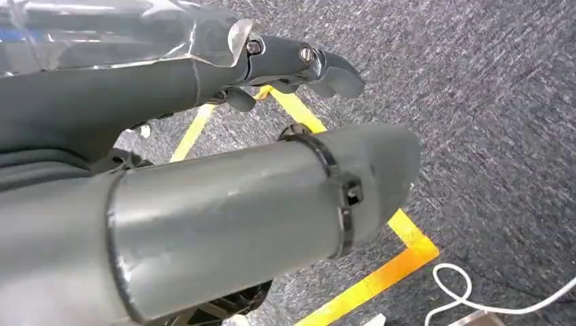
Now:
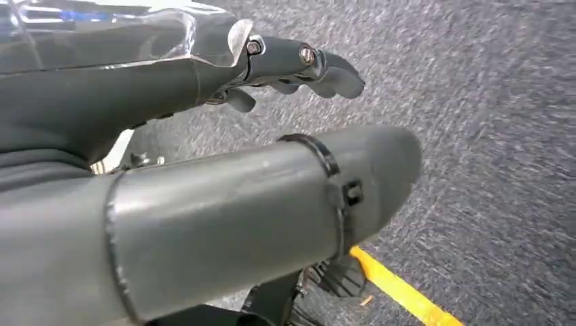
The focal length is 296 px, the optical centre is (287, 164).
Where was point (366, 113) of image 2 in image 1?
[407, 18]
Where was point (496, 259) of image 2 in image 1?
[490, 203]
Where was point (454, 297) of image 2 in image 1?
[437, 226]
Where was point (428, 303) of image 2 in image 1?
[411, 226]
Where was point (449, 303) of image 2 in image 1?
[431, 229]
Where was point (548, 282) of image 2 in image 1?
[529, 231]
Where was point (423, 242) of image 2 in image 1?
[426, 174]
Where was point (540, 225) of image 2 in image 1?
[548, 181]
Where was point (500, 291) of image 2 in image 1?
[482, 229]
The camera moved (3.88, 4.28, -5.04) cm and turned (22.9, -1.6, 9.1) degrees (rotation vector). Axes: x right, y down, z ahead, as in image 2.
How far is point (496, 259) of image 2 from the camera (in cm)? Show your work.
Match in image 1: (490, 203)
Lens distortion: small
With the camera's turn undone = (490, 203) rotated by (-22.9, 1.6, -9.1) degrees = (543, 298)
Shift in x = 543 - 496 = 47 px
Pixels from centre = 543 - 287 = 256 px
Depth = (focal length * move right - pixels from centre * move ahead) / shift = (296 * 3.88 - 256 * (-5.04)) / 47 = (1148.48 - (-1290.24)) / 47 = 2438.72 / 47 = 51.9 cm
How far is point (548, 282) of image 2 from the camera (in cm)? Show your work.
Match in image 1: (529, 231)
Lens distortion: small
With the camera's turn undone = (529, 231) rotated by (-22.9, 1.6, -9.1) degrees = (605, 327)
Shift in x = 605 - 548 = 57 px
Pixels from centre = 605 - 287 = 318 px
Depth = (focal length * move right - pixels from centre * move ahead) / shift = (296 * 3.88 - 318 * (-5.04)) / 57 = (1148.48 - (-1602.72)) / 57 = 2751.2 / 57 = 48.3 cm
